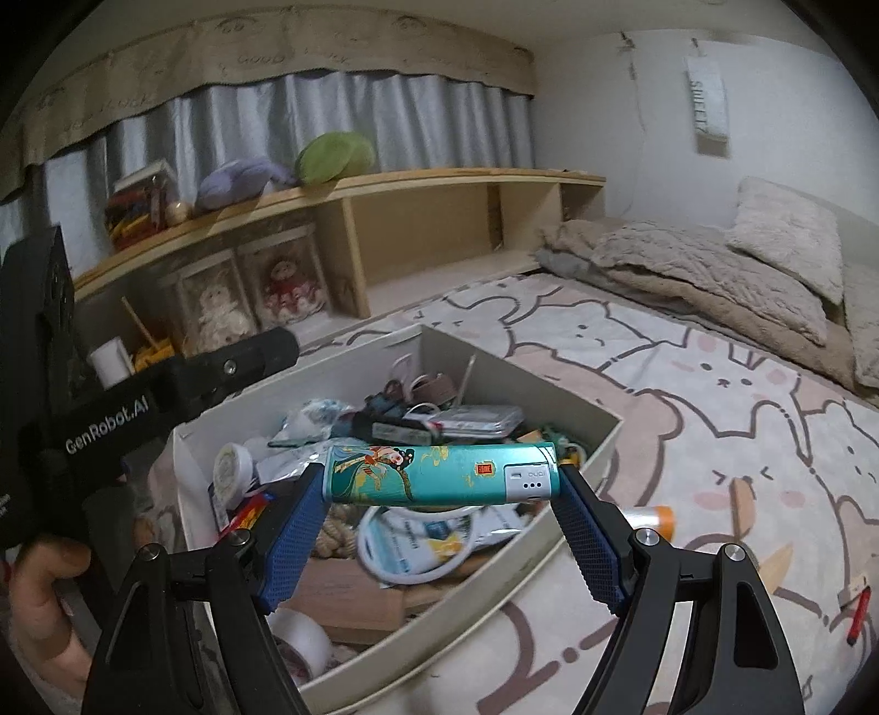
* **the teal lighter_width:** 2.0 cm
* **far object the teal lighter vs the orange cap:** the orange cap
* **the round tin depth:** 24.1 cm
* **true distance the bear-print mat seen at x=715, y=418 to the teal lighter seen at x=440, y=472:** 47.2 cm
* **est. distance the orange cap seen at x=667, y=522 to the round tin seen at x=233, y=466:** 37.3 cm
